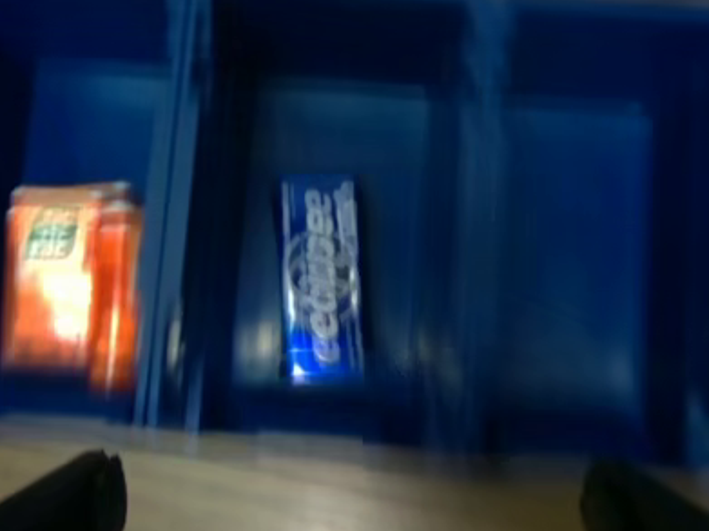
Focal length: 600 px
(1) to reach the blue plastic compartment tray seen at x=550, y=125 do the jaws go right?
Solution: Yes.
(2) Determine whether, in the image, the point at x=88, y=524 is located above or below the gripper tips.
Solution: Below.
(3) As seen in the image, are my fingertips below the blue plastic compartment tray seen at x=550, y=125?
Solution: Yes.
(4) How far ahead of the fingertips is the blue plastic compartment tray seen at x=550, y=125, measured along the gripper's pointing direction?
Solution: 20.1 cm.
